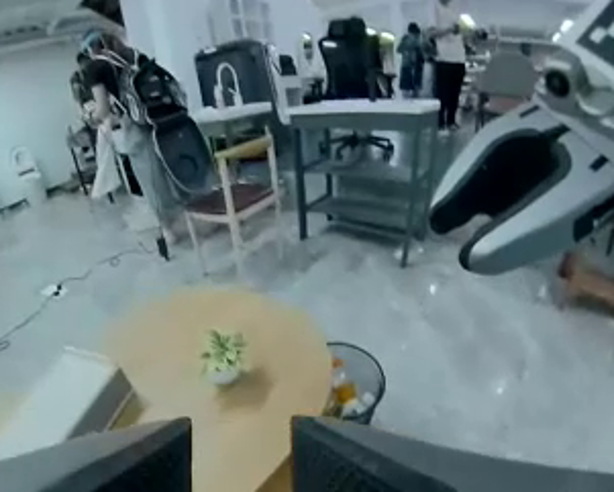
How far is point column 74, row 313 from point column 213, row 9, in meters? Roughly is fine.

It's about 3.84 meters.

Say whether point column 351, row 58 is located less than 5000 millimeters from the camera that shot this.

Yes.

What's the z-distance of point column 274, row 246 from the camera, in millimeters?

The camera is 1927 millimeters from point column 274, row 246.

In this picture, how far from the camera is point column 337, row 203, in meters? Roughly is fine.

About 2.01 meters.

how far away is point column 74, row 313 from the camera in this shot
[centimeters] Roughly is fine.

About 133 centimeters from the camera.

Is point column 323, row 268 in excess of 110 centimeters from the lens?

Yes.

